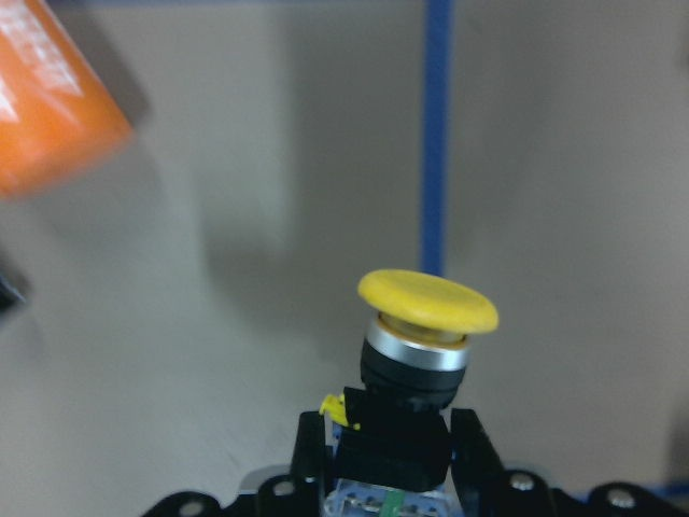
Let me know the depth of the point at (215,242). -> 7.5 inches.
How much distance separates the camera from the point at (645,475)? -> 9.2 inches.
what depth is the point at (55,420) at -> 7.9 inches.
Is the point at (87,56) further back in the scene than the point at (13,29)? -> Yep.
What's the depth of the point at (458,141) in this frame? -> 7.5 inches.
